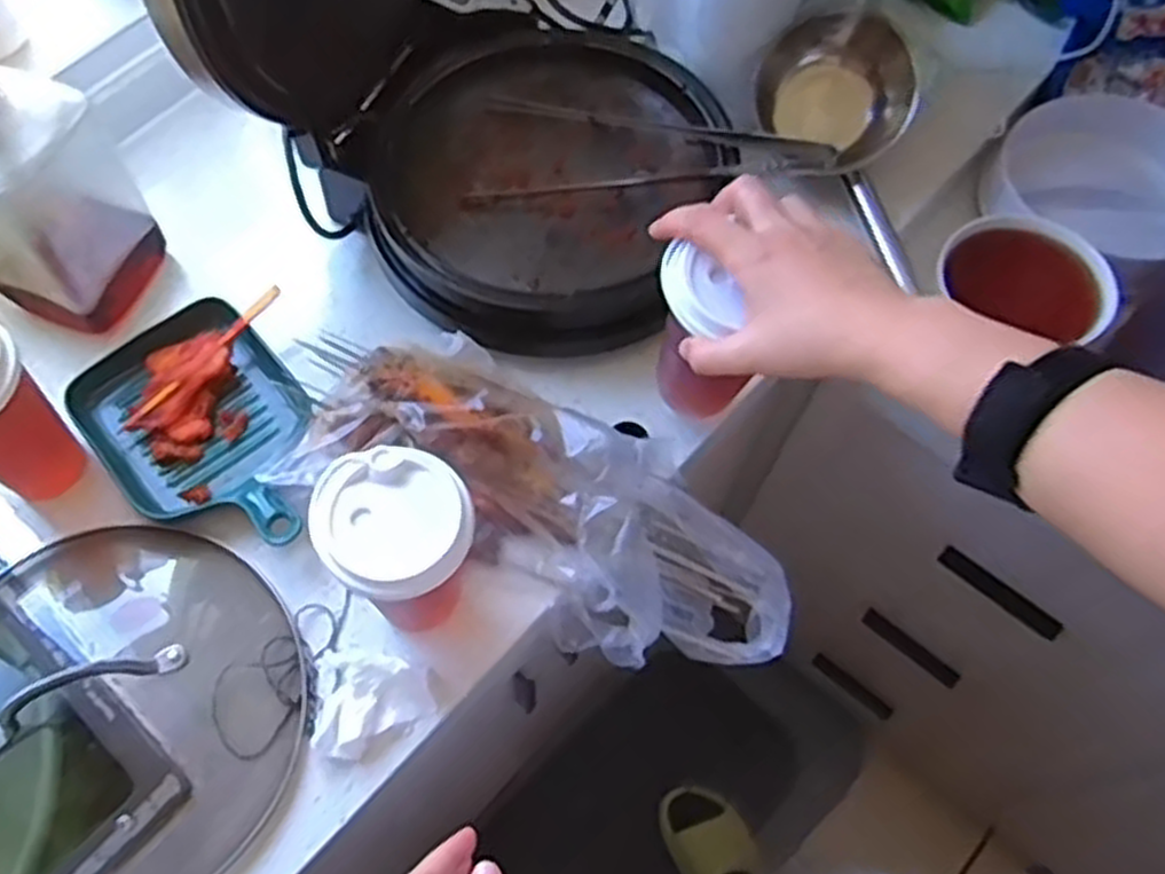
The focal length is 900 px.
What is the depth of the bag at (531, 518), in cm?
63.7
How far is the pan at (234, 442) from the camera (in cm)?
66.9
